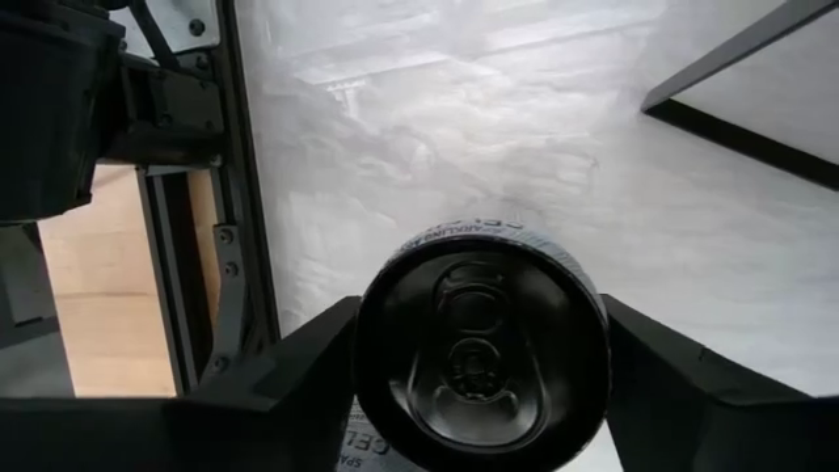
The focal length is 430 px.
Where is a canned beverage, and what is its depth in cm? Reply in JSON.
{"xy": [481, 348], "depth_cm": 8.5}
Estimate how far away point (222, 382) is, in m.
0.064
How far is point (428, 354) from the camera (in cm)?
8.8
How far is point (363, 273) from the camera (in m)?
0.254
